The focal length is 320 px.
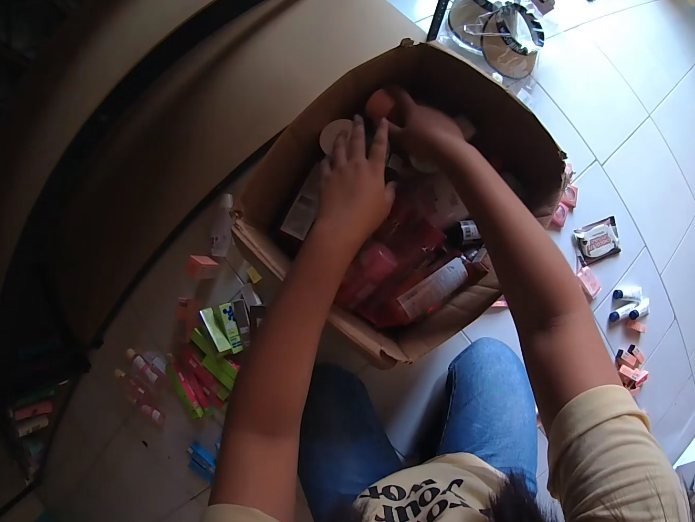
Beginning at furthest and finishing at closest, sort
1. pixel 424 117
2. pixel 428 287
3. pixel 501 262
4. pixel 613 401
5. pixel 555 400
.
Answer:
pixel 428 287 → pixel 424 117 → pixel 501 262 → pixel 555 400 → pixel 613 401

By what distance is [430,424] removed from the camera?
2.159ft

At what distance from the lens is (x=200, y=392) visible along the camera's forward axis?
0.674m

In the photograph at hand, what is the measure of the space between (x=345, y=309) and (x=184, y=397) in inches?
20.22

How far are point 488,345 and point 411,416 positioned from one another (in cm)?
25.2

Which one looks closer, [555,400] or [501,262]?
[555,400]

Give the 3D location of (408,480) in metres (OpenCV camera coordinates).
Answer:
(0.058, 0.242, 0.293)

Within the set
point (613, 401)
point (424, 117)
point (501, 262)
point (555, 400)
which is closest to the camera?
point (613, 401)

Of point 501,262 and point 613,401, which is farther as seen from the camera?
point 501,262

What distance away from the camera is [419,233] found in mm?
475

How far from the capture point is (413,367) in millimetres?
679

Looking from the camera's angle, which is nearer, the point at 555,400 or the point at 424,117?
the point at 555,400

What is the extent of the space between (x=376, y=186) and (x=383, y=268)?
12.4 centimetres

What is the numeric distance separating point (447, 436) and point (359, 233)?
400mm

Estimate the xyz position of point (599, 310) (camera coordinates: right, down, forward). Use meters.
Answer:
(0.644, 0.120, 0.641)

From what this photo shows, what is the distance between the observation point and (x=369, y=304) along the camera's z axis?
1.638 feet

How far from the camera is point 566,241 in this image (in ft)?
2.121

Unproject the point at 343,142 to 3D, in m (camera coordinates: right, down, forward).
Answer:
(-0.009, -0.148, 0.388)

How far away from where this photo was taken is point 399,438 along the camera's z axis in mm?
664

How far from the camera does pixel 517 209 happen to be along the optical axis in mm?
296

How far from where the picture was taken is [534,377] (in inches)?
9.71

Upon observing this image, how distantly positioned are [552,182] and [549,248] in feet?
0.483

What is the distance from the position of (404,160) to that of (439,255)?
153 millimetres
